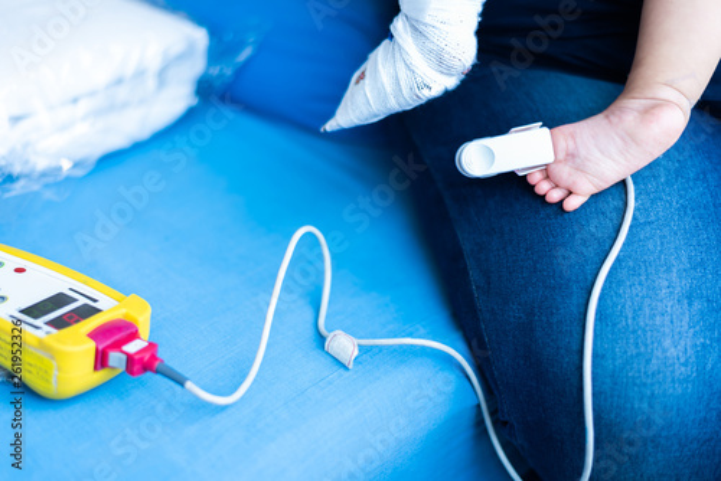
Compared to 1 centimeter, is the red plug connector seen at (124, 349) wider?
yes

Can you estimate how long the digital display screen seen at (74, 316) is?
~3 centimeters

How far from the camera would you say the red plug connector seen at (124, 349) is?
~53 centimeters

